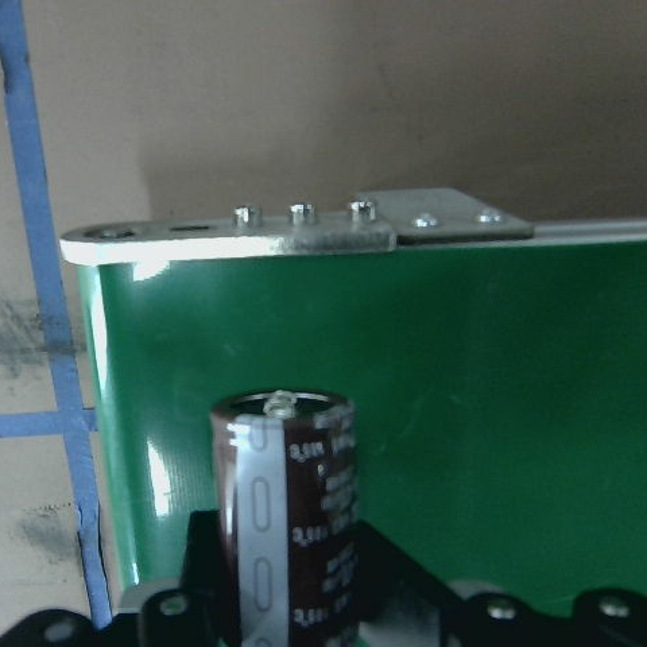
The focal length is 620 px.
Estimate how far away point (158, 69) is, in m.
0.20
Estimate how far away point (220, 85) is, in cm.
20.5
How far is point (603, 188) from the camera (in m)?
0.21
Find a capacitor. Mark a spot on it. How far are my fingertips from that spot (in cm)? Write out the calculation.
Where the fingertips would meet: at (282, 549), depth ≈ 16.0 cm
Capacitor: at (282, 444), depth ≈ 11.7 cm
Forward = object depth - fingertip depth = 11.7 - 16.0 = -4.3 cm
Right of the fingertips ≈ -0.3 cm
Down from the fingertips ≈ -3.6 cm
Straight-line distance = √(forward² + right² + down²) = √((-4.3)² + (-0.3)² + (-3.6)²) = 5.6 cm
